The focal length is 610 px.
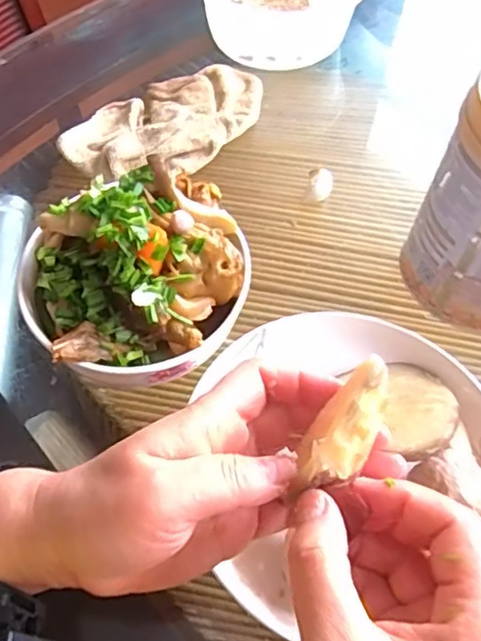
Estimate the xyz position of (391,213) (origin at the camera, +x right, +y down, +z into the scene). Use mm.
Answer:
(140, -104, 581)

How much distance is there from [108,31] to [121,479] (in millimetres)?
520

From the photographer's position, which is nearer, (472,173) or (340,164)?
(472,173)

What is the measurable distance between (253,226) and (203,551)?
0.35 m

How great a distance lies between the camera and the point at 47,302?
0.35 metres

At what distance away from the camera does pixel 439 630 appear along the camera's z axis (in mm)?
220

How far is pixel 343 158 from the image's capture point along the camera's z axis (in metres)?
0.61

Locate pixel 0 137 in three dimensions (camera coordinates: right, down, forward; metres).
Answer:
(-0.217, -0.166, 0.516)

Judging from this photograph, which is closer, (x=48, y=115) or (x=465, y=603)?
(x=465, y=603)

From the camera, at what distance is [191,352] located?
335 millimetres

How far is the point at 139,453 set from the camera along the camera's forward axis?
249 millimetres

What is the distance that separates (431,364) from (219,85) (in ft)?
1.02

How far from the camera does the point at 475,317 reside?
0.42 meters

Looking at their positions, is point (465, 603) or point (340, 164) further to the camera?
point (340, 164)

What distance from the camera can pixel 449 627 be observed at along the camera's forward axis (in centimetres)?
21.9

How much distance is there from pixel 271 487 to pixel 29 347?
0.33 m

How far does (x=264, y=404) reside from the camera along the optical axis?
11.28 inches

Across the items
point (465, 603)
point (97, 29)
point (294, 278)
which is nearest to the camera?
point (465, 603)

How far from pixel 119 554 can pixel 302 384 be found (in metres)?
0.10

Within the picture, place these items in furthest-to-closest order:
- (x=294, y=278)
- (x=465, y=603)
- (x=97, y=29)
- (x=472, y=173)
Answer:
(x=97, y=29) > (x=294, y=278) > (x=472, y=173) > (x=465, y=603)

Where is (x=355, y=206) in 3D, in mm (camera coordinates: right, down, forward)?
(109, -111, 584)

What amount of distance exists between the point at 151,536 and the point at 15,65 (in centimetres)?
52.1

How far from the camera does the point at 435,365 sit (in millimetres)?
385
